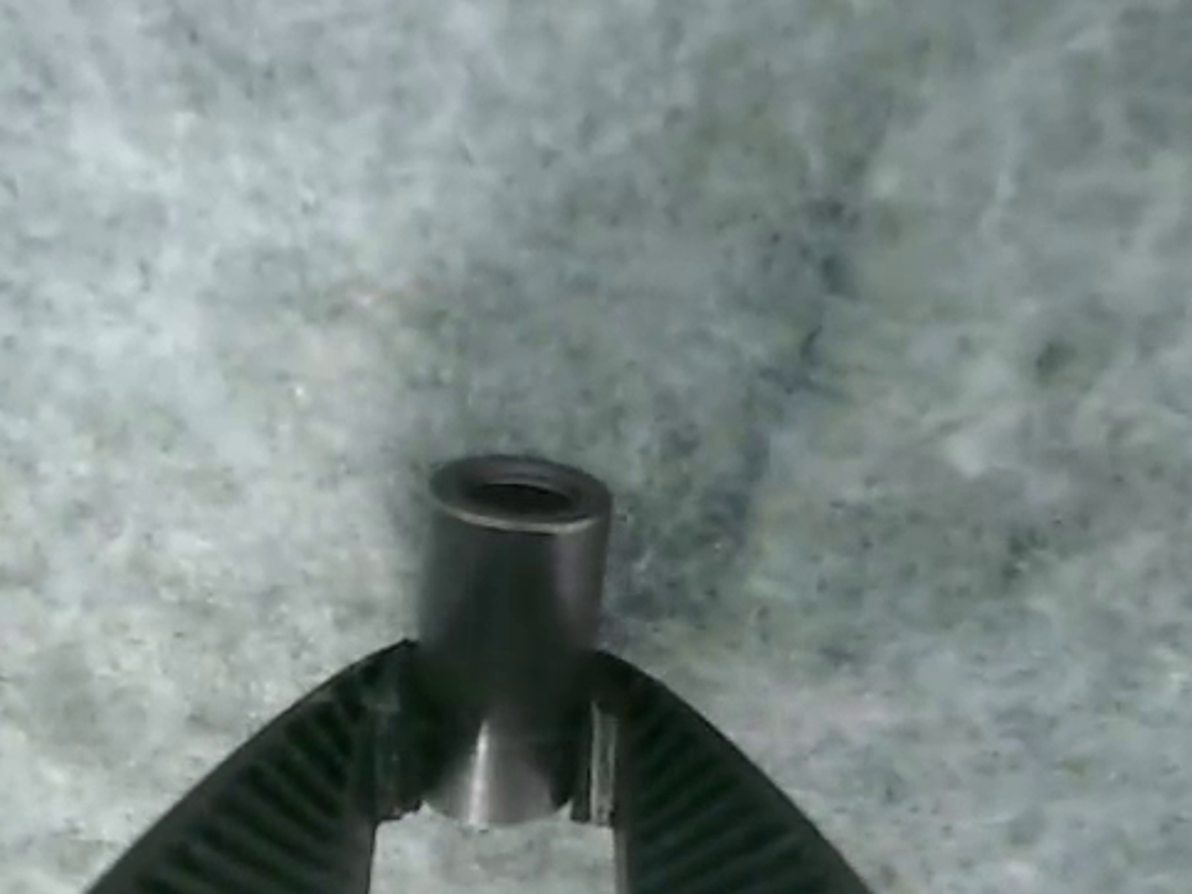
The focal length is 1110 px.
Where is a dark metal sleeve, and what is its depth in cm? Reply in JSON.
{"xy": [517, 542], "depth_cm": 10.3}
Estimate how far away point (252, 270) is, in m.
0.11
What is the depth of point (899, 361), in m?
0.11
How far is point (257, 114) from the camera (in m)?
0.11
